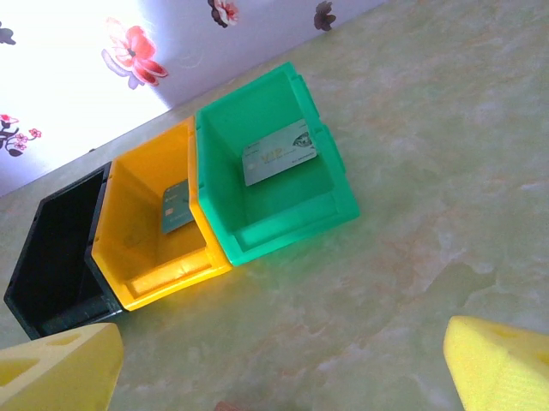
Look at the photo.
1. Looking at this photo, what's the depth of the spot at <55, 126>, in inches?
It's 23.5 in away.
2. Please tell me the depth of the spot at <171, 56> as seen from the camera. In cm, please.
Somewhere near 51.8 cm.
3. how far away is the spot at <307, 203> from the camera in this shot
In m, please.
About 0.278 m from the camera.
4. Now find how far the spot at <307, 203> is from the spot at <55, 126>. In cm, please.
That's roughly 54.9 cm.
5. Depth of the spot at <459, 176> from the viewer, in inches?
The depth is 11.1 in.
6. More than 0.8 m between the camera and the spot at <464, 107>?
no
